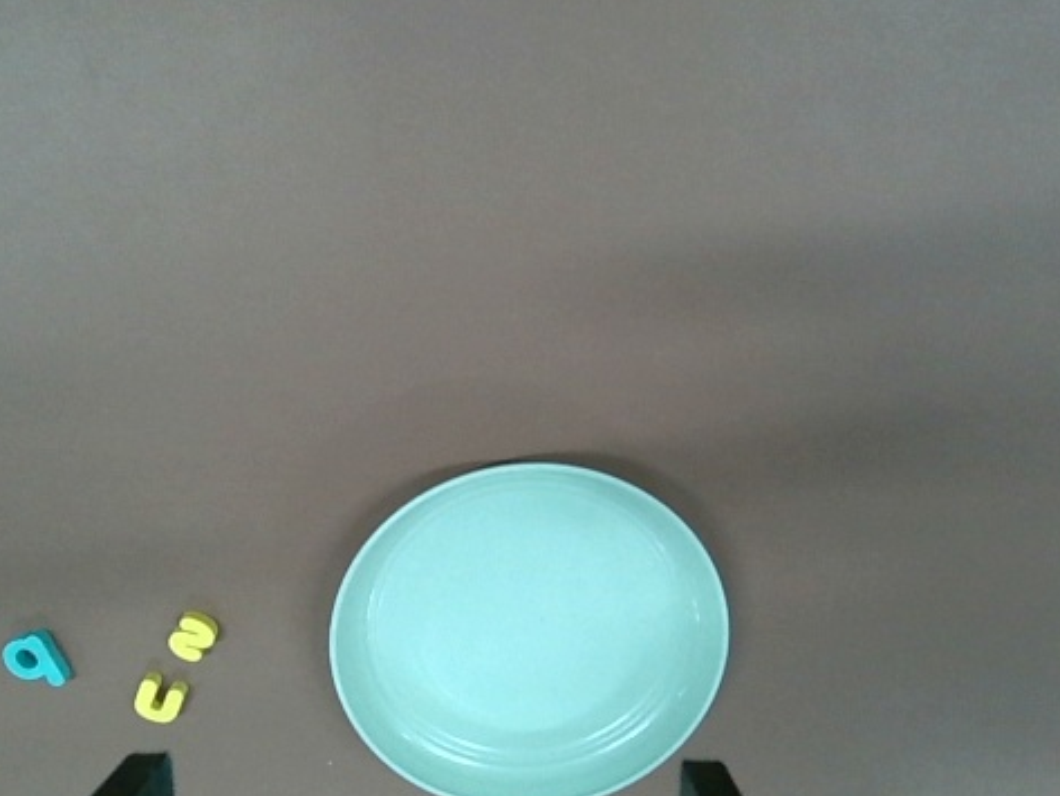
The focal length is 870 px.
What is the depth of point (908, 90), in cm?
37.0
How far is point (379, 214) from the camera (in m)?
0.382
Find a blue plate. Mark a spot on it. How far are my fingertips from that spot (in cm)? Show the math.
Where the fingertips would meet: pixel (434, 779), depth ~ 16.4 cm
Blue plate: pixel (534, 628), depth ~ 44.9 cm
Forward = object depth - fingertip depth = 44.9 - 16.4 = 28.5 cm
Right of the fingertips ~ 3.3 cm
Down from the fingertips ~ 2.6 cm
Straight-line distance = sqrt(forward**2 + right**2 + down**2) = sqrt(28.5**2 + 3.3**2 + 2.6**2) = 28.8 cm
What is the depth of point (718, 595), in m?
0.421
